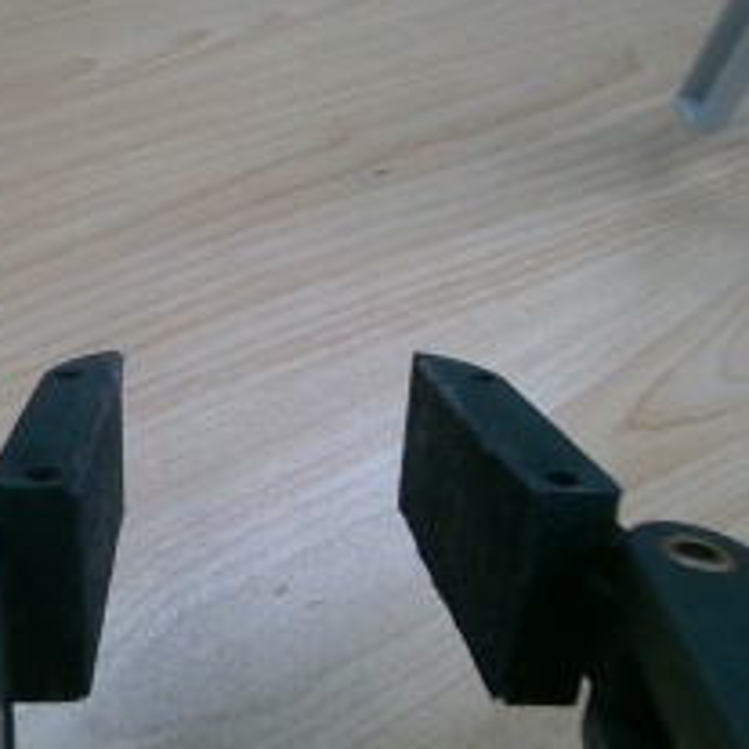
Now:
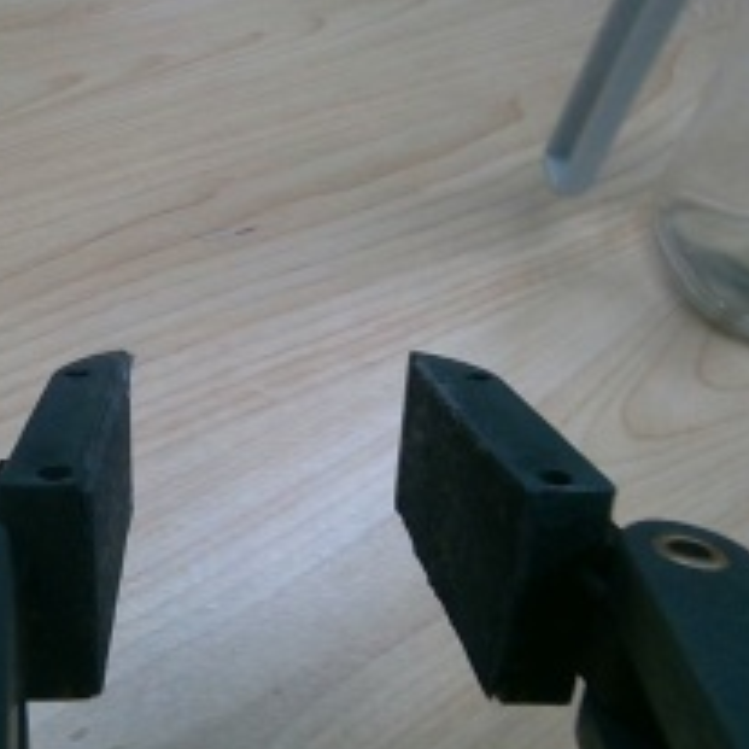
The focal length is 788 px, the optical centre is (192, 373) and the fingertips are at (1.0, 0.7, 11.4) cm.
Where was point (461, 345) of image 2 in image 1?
[595, 275]
